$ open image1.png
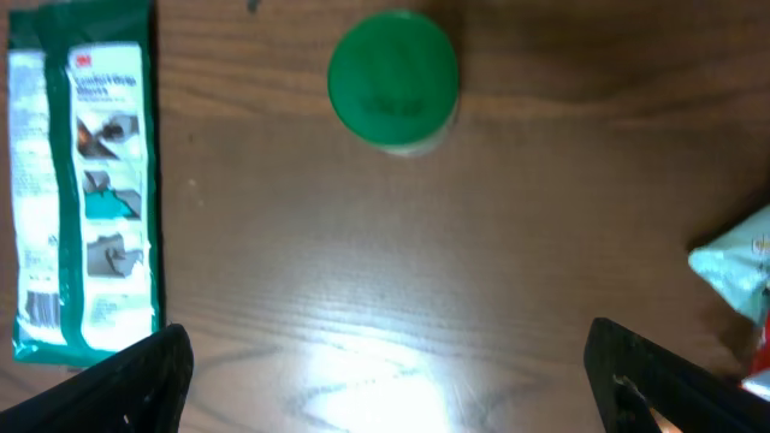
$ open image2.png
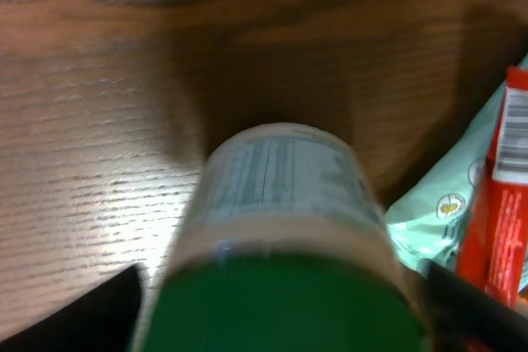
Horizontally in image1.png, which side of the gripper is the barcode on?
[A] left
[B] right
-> A
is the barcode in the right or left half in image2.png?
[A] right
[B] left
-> A
